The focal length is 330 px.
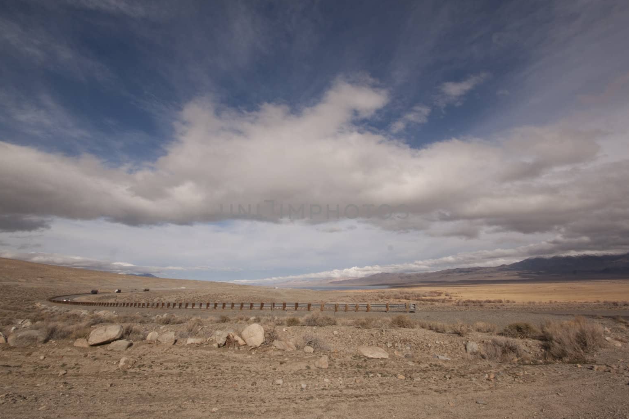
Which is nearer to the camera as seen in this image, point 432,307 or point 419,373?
point 419,373

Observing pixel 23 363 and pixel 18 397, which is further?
pixel 23 363

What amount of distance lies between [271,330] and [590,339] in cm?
1248

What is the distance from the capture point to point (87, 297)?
6253cm

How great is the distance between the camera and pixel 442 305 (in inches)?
1713

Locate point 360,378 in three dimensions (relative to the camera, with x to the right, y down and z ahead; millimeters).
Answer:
(1309, 4799, 9331)

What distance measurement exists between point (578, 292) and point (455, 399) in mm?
89186

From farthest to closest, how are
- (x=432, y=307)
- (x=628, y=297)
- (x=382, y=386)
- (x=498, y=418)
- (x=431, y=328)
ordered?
(x=628, y=297)
(x=432, y=307)
(x=431, y=328)
(x=382, y=386)
(x=498, y=418)

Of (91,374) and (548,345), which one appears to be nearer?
(91,374)

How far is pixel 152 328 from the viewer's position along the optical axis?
55.6 feet

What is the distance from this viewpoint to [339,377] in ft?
31.0

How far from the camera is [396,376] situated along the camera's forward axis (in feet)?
31.5

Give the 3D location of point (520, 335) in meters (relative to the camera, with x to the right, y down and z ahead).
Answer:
(9.57, 5.91, 15.42)

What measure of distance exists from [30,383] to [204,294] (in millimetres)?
62009

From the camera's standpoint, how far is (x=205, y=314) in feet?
99.2

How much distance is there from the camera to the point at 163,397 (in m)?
7.67

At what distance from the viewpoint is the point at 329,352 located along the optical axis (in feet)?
40.8

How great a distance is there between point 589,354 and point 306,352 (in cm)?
1000

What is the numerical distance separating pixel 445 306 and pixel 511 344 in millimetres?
30532

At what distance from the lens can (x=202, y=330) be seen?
15.6 metres

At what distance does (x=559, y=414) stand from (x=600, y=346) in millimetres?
8310

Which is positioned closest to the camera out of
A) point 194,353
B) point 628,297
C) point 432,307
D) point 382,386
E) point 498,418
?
point 498,418

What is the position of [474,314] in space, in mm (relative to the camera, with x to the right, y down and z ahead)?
(13457, 8957, 28031)
